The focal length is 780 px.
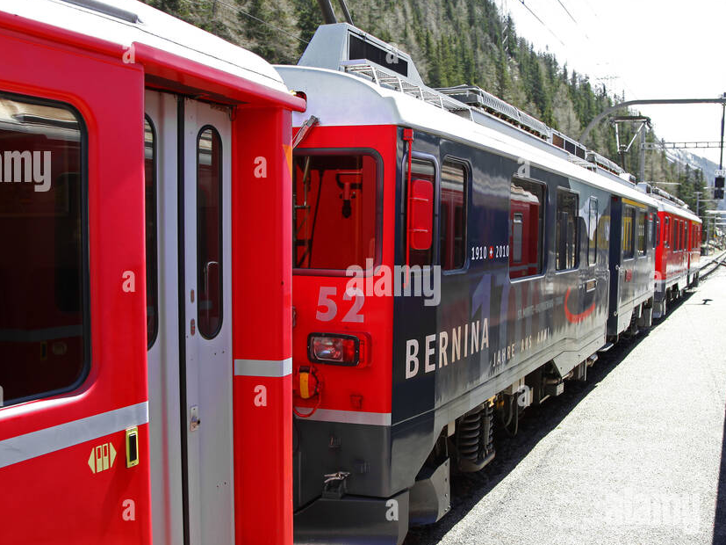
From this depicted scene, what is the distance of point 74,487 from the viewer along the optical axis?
246 cm

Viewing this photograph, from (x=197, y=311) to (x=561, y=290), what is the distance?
5.57m

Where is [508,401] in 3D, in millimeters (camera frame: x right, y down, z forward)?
(1374, 1212, 7227)

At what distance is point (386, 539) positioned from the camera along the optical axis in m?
4.55

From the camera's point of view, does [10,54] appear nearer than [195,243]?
Yes

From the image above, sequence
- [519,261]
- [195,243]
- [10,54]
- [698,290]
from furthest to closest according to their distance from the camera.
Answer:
1. [698,290]
2. [519,261]
3. [195,243]
4. [10,54]

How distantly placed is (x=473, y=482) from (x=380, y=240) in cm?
302

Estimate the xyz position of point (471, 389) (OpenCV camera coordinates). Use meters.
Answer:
(0.81, 0.87, 5.71)

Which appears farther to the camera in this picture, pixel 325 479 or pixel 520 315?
pixel 520 315

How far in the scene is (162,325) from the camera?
3232 mm

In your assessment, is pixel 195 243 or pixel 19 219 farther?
pixel 195 243

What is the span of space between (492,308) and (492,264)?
357 millimetres

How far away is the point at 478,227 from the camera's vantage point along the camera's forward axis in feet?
18.4

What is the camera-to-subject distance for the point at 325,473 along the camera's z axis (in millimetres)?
4650

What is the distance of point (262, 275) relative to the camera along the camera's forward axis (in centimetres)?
365

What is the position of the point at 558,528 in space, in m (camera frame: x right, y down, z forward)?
(1.43, 1.87, 5.53)

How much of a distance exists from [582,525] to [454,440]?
1197 mm

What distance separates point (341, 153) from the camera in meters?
4.73

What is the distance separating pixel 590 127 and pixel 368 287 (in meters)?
19.9

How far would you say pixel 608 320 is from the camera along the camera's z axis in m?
11.8

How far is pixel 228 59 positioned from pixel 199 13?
5034cm

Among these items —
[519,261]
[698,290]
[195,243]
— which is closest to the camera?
[195,243]

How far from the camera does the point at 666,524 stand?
18.5 ft
